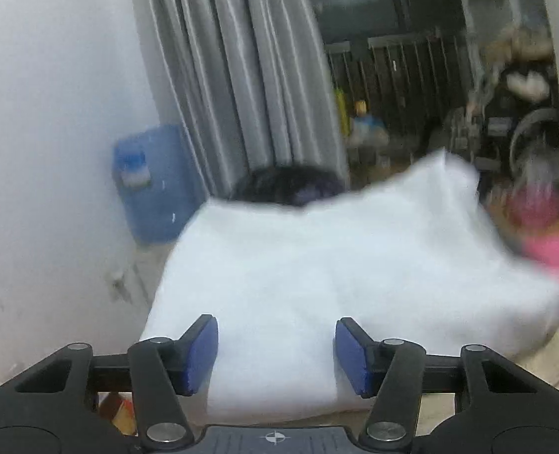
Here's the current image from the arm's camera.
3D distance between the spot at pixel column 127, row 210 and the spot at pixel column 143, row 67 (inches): 22
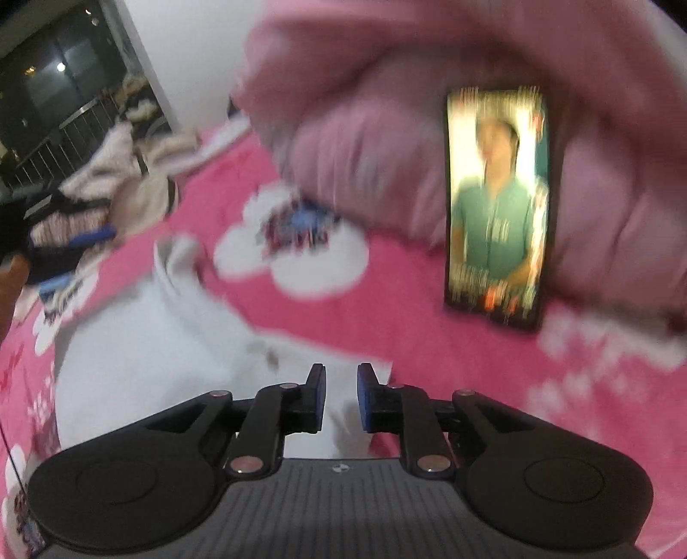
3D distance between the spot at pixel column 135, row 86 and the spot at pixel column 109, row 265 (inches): 74
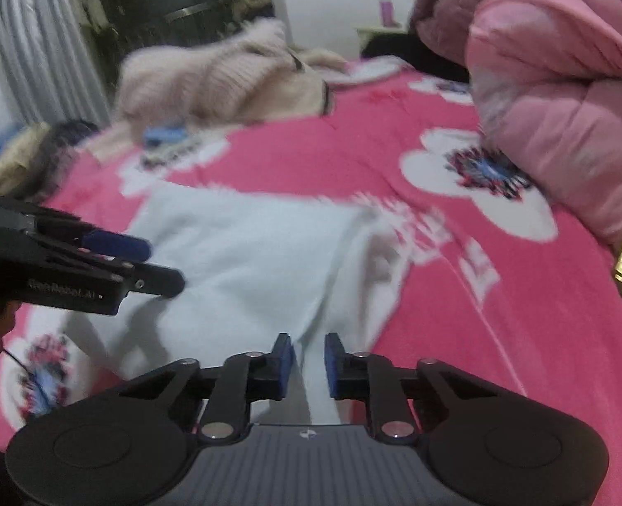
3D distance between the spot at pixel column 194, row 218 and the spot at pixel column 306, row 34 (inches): 71
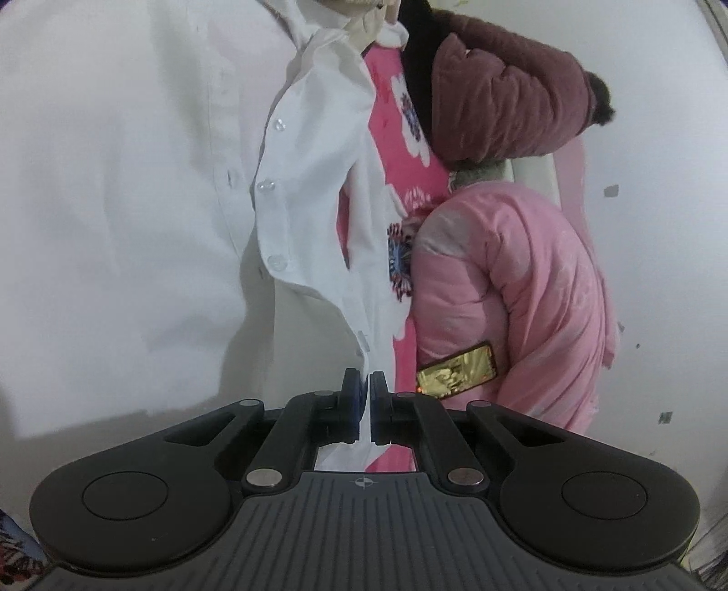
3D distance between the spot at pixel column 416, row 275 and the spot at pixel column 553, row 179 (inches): 42
